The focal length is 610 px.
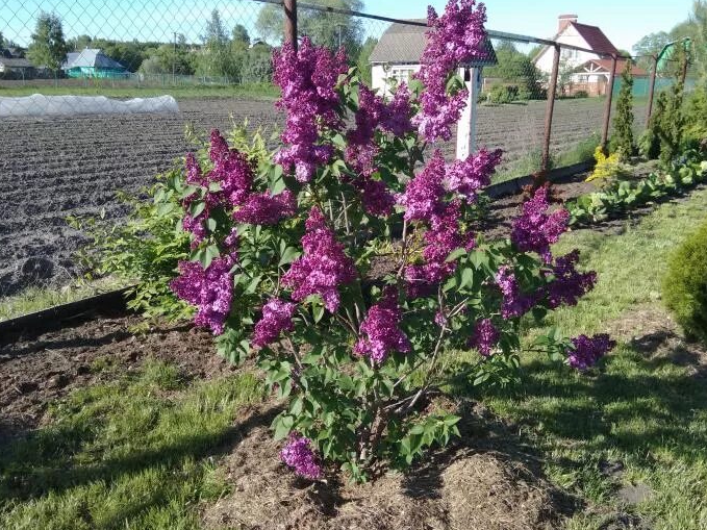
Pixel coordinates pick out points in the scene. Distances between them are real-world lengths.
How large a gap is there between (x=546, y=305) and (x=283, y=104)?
127 centimetres

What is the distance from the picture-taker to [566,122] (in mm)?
26041

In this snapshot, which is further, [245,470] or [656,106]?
[656,106]

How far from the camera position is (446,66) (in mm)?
2170

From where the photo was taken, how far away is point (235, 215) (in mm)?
1942

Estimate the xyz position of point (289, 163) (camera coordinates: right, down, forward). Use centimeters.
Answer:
(-20, -32, 194)

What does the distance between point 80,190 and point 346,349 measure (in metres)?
9.39

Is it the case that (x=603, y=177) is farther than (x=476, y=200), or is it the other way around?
(x=603, y=177)

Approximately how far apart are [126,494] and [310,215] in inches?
54.3

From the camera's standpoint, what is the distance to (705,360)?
157 inches

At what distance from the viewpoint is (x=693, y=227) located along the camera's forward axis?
6.90 meters

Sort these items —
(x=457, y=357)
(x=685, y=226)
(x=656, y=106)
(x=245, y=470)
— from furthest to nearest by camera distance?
(x=656, y=106), (x=685, y=226), (x=457, y=357), (x=245, y=470)

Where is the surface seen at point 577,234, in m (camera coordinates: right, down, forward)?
(2.50, -0.34, 6.71)

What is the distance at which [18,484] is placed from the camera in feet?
8.35

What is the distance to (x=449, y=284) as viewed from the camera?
1.99 metres

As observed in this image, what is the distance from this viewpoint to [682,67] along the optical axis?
13.5 metres

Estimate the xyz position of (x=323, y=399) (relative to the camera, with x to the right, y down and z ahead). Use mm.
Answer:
(-101, 455, 2088)

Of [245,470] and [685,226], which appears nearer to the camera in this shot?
[245,470]

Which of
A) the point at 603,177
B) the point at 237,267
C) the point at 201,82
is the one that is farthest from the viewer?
the point at 201,82

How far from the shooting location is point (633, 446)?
2938 millimetres

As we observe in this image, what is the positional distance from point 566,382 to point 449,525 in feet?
5.39

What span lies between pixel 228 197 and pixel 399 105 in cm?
67

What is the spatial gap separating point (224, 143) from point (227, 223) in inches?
11.0
